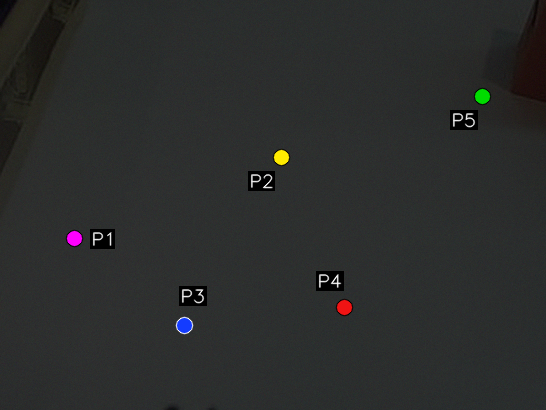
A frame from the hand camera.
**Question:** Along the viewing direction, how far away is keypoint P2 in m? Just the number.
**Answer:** 0.319

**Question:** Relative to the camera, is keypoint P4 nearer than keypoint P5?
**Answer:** Yes.

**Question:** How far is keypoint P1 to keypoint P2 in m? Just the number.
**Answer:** 0.090

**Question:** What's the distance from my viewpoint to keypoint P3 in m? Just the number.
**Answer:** 0.255

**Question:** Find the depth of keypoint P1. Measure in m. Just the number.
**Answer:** 0.276

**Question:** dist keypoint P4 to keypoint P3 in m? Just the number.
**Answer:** 0.053

